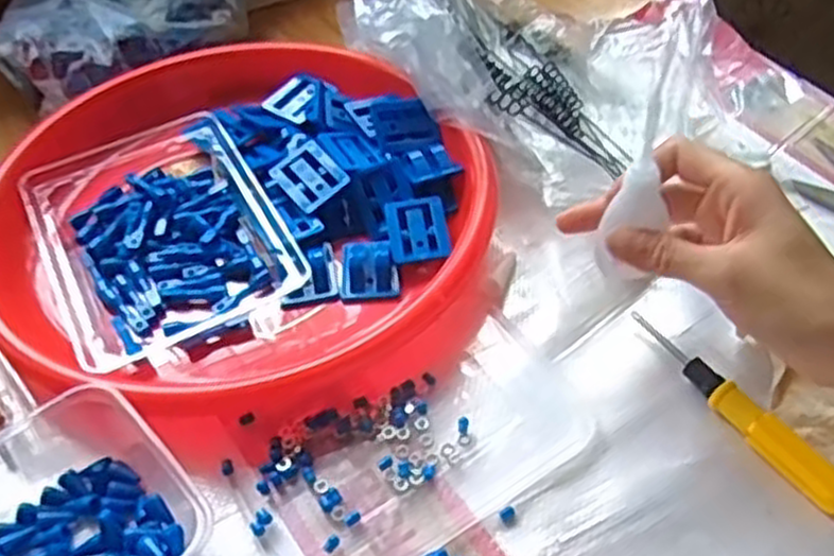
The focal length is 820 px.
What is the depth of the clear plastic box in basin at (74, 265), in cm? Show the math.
Endpoints: (49, 286), (275, 206)
True span ≈ 14.2 cm
Span in the image = √((275 − 49)² + (286 − 206)²) = 240 px
Depth = focal length × true span / span in the image = 820 × 14.2 / 240 = 48.5 cm
